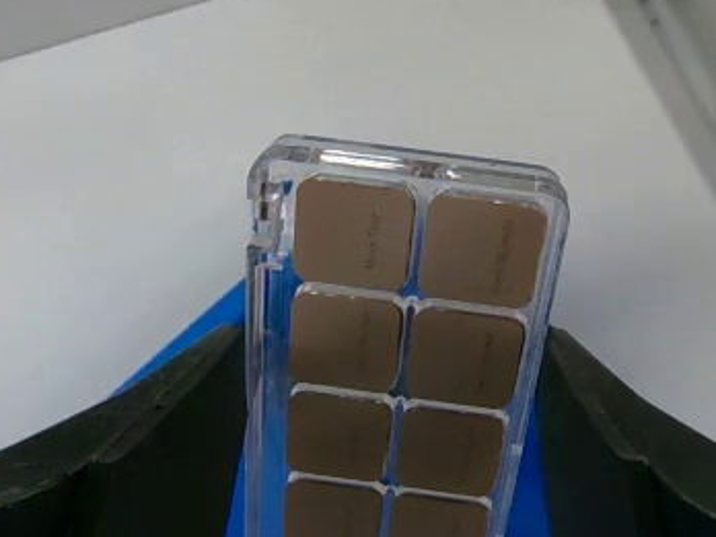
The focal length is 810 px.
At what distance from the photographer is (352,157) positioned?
0.12 meters

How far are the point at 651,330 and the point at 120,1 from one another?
320mm

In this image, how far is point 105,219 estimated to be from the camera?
0.41m

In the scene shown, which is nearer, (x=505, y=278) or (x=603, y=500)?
(x=603, y=500)

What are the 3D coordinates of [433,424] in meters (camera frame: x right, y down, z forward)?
(0.013, 0.026, 0.135)

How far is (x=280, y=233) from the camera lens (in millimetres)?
126

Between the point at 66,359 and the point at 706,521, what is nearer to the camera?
the point at 706,521

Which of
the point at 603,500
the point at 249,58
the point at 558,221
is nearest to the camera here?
the point at 603,500

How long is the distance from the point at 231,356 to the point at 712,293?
34.8 cm

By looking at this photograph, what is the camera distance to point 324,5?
450 mm

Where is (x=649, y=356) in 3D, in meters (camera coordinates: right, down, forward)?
(0.148, 0.045, 0.402)

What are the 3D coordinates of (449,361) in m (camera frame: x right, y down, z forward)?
(0.015, 0.015, 0.131)

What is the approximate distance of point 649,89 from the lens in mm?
448

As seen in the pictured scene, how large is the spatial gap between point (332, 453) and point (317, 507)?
11 mm

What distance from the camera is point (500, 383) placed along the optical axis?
132 mm

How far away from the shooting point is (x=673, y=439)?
0.297 feet

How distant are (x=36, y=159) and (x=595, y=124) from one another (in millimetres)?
294

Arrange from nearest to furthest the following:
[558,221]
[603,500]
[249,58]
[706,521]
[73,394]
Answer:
1. [706,521]
2. [603,500]
3. [558,221]
4. [73,394]
5. [249,58]

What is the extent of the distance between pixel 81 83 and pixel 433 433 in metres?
0.35

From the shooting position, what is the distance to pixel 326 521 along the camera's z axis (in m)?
0.14

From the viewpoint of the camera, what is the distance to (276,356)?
0.14m

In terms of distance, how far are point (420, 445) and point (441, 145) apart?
12.22 inches

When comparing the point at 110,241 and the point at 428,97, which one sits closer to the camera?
the point at 110,241
